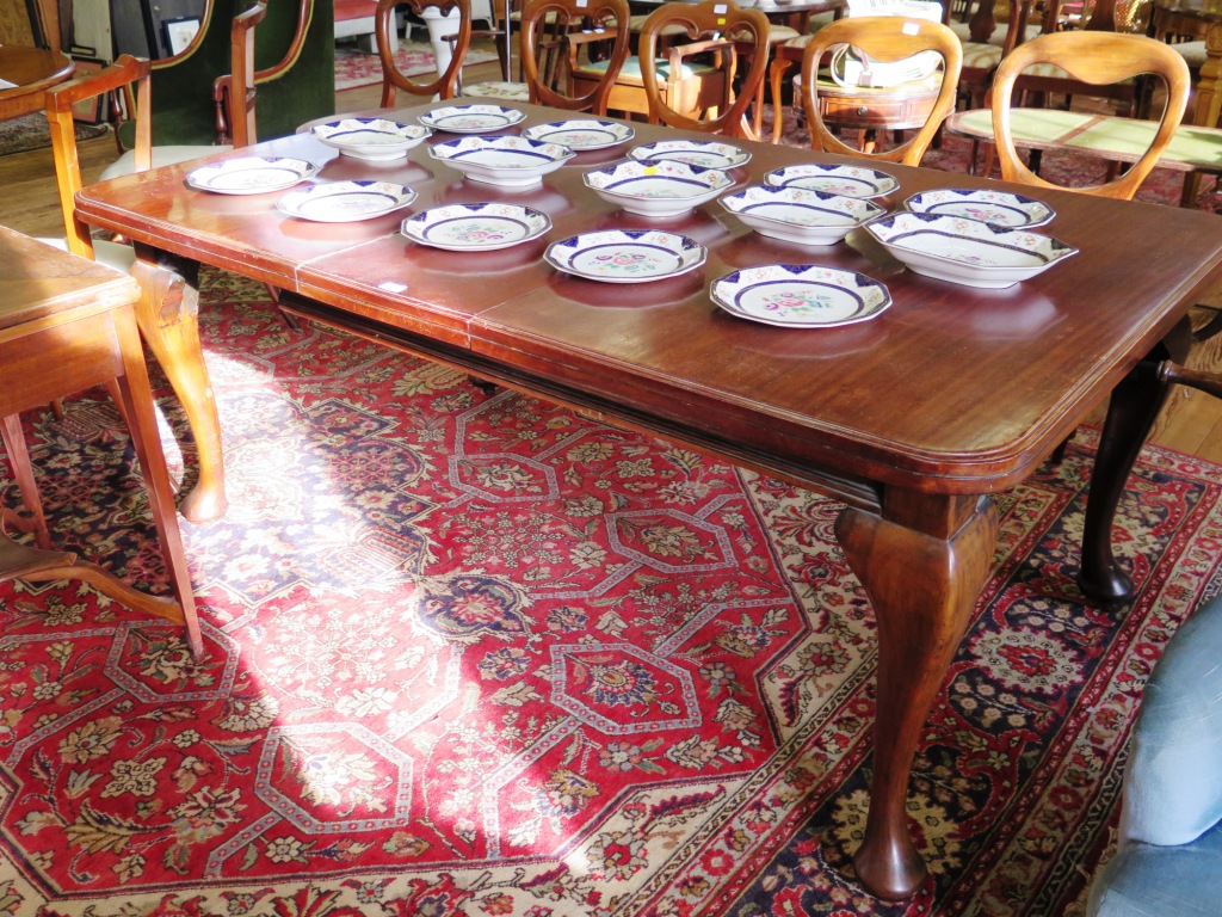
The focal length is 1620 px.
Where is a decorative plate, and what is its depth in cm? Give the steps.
Position in the image: (968, 248)
Opposite edges: (868, 232), (1075, 253)
Size in the image = sqrt((1075 - 868)^2 + (253 - 232)^2) = 208 px
True size: about 29.8 cm
Depth = focal length * true size / size in the image = 1620 * 29.8 / 208 = 232.1 cm
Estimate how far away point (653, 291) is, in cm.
223.1
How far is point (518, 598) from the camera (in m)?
2.748
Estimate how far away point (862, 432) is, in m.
1.877
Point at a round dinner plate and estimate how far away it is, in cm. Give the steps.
Position in the image: (801, 296)
Opposite edges: (709, 291), (889, 300)
Size in the image = sqrt((889 - 709)^2 + (300 - 291)^2) = 180 px
True size: about 24.5 cm
Depth = focal length * true size / size in the image = 1620 * 24.5 / 180 = 220.5 cm
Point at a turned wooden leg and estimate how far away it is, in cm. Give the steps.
Position in the image: (913, 647)
Opposite edges: (883, 897), (927, 497)
Size in the image = sqrt((927 - 883)^2 + (897 - 497)^2) = 402 px
True size: about 49.4 cm
Depth = focal length * true size / size in the image = 1620 * 49.4 / 402 = 199.1 cm
